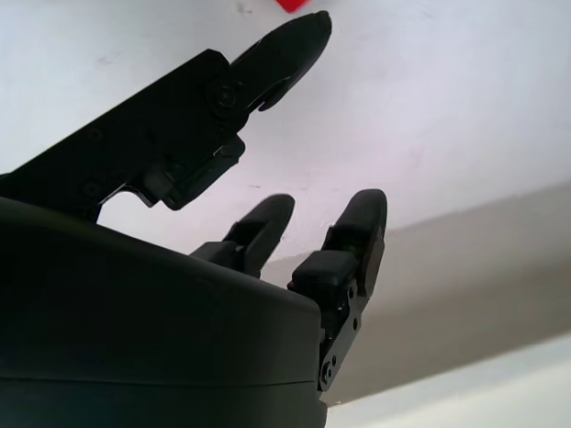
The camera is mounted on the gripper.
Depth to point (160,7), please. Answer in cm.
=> 24.2 cm.
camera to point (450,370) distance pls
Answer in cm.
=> 56.1 cm.
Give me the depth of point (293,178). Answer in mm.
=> 458 mm.
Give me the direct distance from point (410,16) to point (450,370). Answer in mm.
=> 513 mm.
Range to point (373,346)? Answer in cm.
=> 71.0 cm.
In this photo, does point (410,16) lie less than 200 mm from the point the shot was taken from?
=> No.
